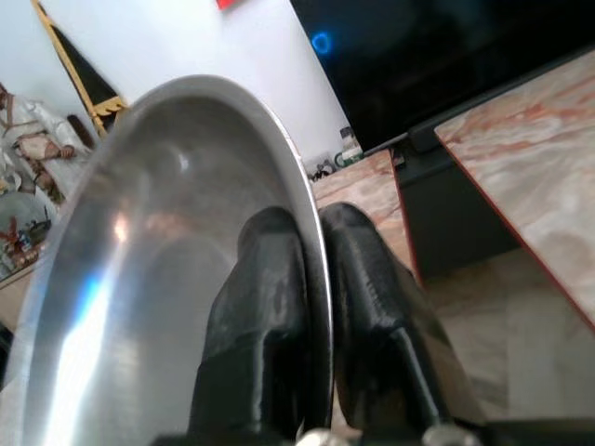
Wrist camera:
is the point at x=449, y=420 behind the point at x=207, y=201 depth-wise no
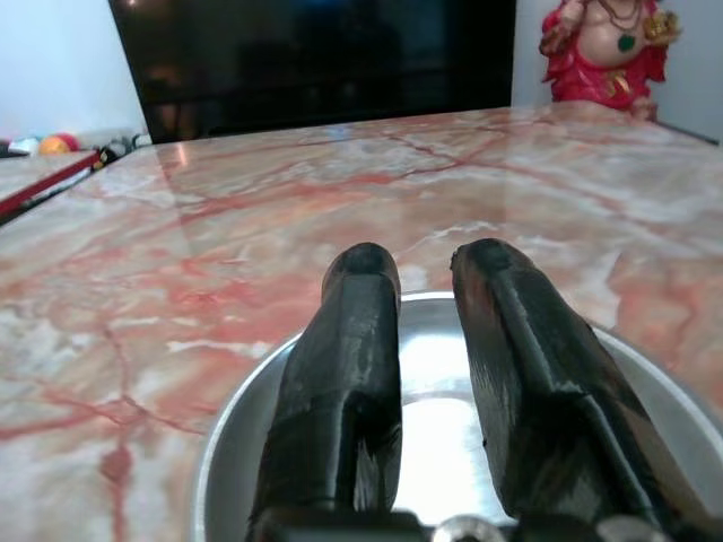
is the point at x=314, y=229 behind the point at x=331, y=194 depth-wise no
